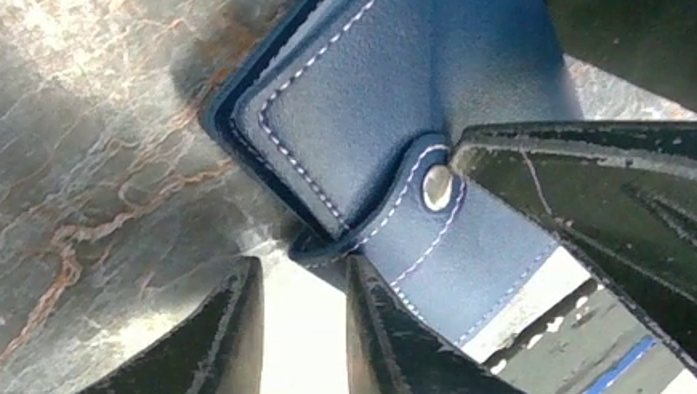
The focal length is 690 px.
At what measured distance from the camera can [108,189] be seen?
0.399 feet

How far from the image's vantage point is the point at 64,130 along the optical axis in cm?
11.2

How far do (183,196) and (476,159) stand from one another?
5.9 cm

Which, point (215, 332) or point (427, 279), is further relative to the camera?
point (427, 279)

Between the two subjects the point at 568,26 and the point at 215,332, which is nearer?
the point at 215,332

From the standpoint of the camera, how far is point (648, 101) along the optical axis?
0.806 ft

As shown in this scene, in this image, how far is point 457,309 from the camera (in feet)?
0.568

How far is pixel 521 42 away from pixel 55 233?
0.106 m

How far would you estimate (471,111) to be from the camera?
154mm

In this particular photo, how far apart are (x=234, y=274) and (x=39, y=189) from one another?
38 mm

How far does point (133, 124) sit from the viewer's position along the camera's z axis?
0.394ft

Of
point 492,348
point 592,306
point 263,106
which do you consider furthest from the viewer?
point 592,306

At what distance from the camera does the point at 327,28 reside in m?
0.126

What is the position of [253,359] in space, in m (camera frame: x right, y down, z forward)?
(-0.020, 0.034, 0.143)

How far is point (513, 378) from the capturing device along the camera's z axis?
0.844 feet

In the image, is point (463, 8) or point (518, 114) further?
point (518, 114)

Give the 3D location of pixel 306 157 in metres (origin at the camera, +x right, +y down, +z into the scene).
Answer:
(-0.008, -0.007, 0.130)

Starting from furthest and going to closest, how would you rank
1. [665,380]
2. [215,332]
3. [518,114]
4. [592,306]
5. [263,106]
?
[665,380] → [592,306] → [518,114] → [263,106] → [215,332]

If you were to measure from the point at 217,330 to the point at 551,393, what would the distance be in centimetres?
21.9

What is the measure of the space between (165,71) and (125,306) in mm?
47

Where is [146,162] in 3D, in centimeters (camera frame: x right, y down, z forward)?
(-3.7, -0.6, 12.5)

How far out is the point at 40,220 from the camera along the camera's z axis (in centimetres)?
11.5

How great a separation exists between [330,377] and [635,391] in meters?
0.223
